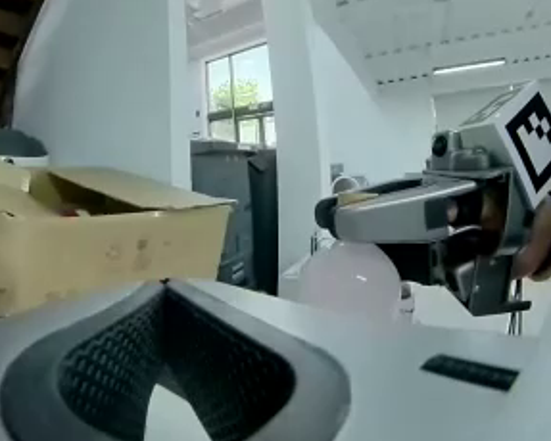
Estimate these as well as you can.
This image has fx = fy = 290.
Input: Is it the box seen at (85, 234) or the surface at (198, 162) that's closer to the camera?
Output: The box seen at (85, 234).
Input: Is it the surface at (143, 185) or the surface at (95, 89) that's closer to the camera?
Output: The surface at (143, 185).
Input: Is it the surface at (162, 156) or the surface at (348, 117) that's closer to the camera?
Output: The surface at (162, 156).
